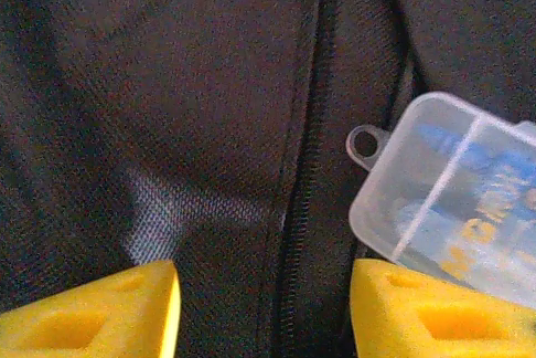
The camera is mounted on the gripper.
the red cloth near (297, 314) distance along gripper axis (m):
not found
the zipper near (307, 155) L/R of the jaws:
right
